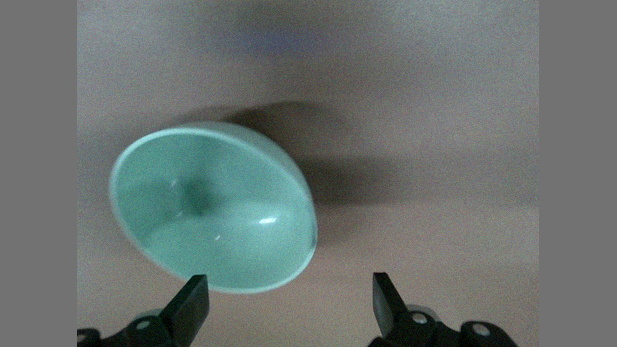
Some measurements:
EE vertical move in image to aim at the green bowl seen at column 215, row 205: Up.
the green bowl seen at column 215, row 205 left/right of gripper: Left.
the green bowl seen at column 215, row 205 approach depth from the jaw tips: 2.8 inches.
